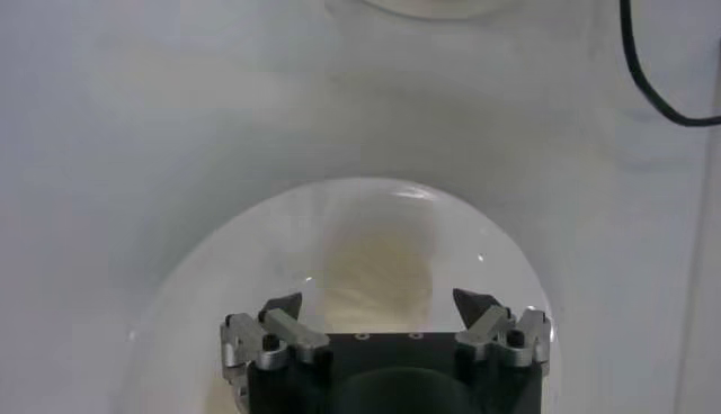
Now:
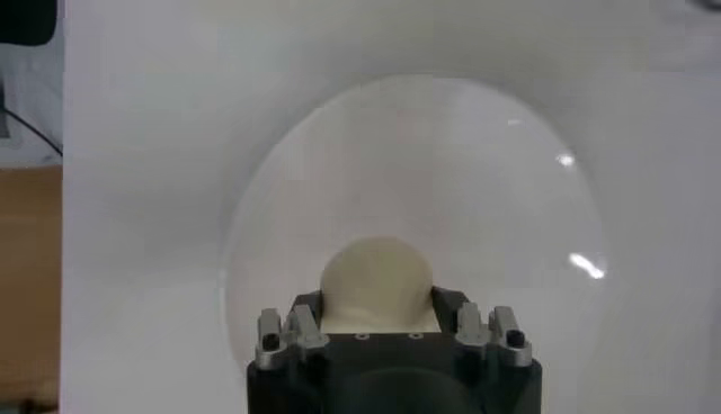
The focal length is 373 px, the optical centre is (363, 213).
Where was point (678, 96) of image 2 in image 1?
[640, 193]
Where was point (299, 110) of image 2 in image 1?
[226, 202]
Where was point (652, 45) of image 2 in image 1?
[616, 141]
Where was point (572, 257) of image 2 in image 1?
hidden
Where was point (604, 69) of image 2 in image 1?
[567, 163]
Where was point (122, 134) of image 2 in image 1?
[0, 226]
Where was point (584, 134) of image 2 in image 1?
[544, 232]
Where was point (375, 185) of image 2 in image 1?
[310, 289]
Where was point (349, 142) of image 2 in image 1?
[281, 243]
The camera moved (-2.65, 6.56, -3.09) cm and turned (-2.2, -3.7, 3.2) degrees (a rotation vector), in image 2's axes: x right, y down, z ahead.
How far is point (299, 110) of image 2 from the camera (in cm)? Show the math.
In image 1: (226, 202)
Lens distortion: small
Corrected for the turn = (226, 202) rotated by (2.2, 3.7, -3.2) degrees = (252, 195)
Disparity in y = 195 - 110 = 85 px
Pixels from centre = 195 - 213 = -18 px
Depth = (focal length * move down - pixels from centre * move ahead) / disparity = (373 * 6.56 - (-18) * (-3.09)) / 85 = (2446.88 - 55.62) / 85 = 2391.26 / 85 = 28.1 cm
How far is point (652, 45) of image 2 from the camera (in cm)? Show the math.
In image 1: (616, 141)
Lens distortion: small
Corrected for the turn = (616, 141) rotated by (2.2, 3.7, -3.2) degrees = (650, 107)
Disparity in y = 107 - 45 = 62 px
Pixels from centre = 107 - 213 = -106 px
Depth = (focal length * move down - pixels from centre * move ahead) / disparity = (373 * 6.56 - (-106) * (-3.09)) / 62 = (2446.88 - 327.54) / 62 = 2119.34 / 62 = 34.2 cm
